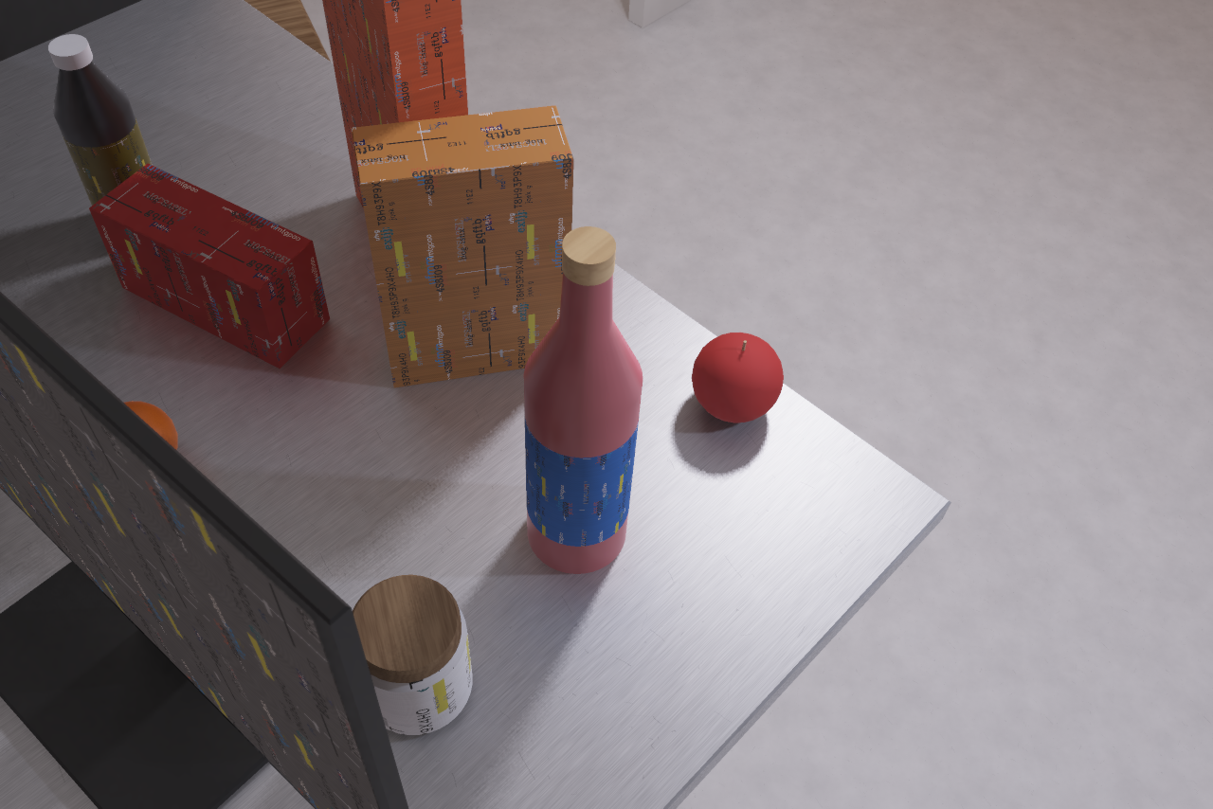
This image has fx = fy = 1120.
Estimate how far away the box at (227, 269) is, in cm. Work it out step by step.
Physical size ≈ 20.7 cm
Opposite edges: (96, 202), (327, 321)
Apparent size = √((327 - 96)² + (321 - 202)²) = 260 px
Depth = focal length · physical size / apparent size = 1120 · 20.7 / 260 = 89.2 cm
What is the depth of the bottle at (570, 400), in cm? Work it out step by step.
Physical size ≈ 7.2 cm
Opposite edges: (524, 400), (640, 400)
Apparent size = 640 - 524 = 116 px
Depth = focal length · physical size / apparent size = 1120 · 7.2 / 116 = 69.5 cm
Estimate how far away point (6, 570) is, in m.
0.817
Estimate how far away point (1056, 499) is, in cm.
181.3
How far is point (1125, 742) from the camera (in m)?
1.564
